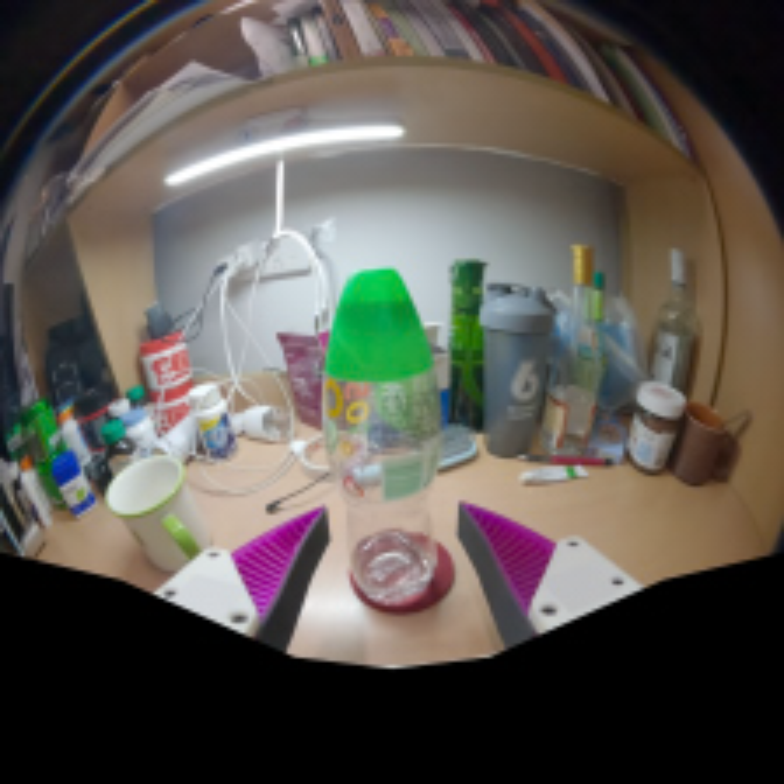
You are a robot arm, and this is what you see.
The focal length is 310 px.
Query: Determine the physical width of the green-capped bottle at (x=383, y=418). In inches, please. Number only.
Result: 2
Query: Any idea how far the green-capped bottle at (x=383, y=418) is from the round red coaster at (x=442, y=582)? In inches, please. Number only.
Result: 7
Query: Tell me the distance between the white mug at (x=152, y=495) and the green cap at (x=376, y=334). In inches, please. Number only.
Result: 12
Query: Tell me which of the round red coaster at (x=442, y=582) and the green cap at (x=376, y=334) sits nearer to the lens.
Result: green cap
